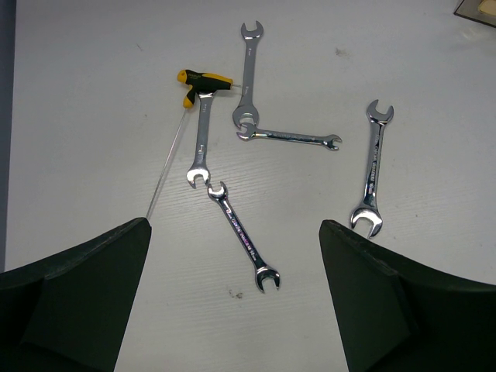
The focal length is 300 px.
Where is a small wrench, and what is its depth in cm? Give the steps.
Location: (264, 271)
Edge pixels: (220, 190), (266, 277)
Size in pixels = √((266 − 220)² + (277 − 190)²) = 98 px
Real size ≈ 11.9 cm
Distance = focal length × real size ÷ size in pixels = 300 × 11.9 ÷ 98 = 36.4 cm
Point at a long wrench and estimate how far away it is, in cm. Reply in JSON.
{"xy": [245, 110], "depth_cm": 40.7}
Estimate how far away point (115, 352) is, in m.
0.113
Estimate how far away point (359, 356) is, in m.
0.100
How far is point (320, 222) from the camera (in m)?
0.365
